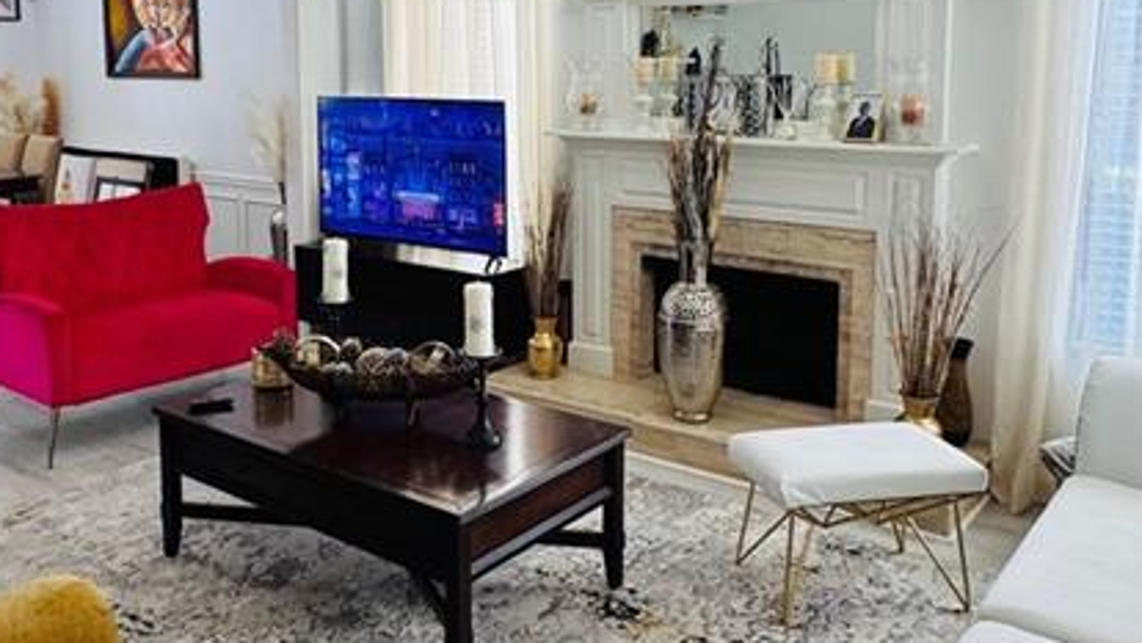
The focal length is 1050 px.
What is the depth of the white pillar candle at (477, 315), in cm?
289.5
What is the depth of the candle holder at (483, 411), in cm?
288.1
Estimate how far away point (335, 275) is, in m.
3.312
